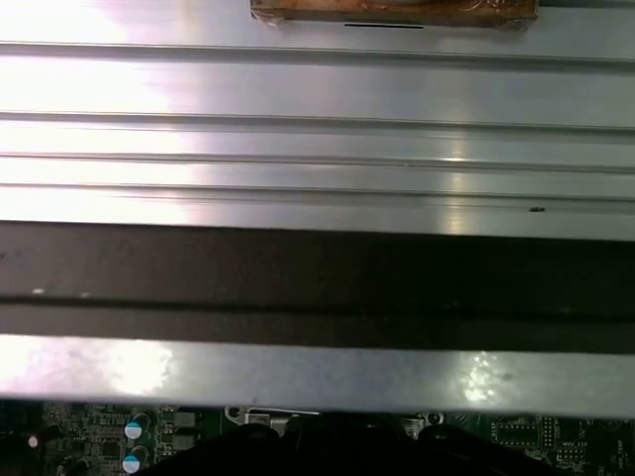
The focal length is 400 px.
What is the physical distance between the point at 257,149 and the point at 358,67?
0.240 ft

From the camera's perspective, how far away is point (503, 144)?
22.5cm

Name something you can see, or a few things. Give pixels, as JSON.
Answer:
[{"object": "case wall", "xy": [317, 268]}]

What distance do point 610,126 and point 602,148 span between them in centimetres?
1.3

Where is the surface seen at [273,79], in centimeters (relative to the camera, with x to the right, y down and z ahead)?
(-2.4, -9.1, 22.1)

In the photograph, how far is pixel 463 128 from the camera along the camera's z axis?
0.224 m

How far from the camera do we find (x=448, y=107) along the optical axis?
222 mm

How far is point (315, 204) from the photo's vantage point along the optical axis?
0.737 feet

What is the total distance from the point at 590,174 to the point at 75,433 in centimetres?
30.6

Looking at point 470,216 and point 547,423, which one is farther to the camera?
point 470,216

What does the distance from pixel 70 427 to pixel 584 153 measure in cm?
30.9

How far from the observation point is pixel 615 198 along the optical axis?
227 mm

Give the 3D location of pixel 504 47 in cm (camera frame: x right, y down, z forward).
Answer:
(10.7, -11.1, 22.1)

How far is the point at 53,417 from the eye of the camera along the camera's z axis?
0.607 feet

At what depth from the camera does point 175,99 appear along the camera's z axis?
220 mm

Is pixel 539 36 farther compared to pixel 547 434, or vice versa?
pixel 539 36

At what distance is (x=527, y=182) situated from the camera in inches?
8.90
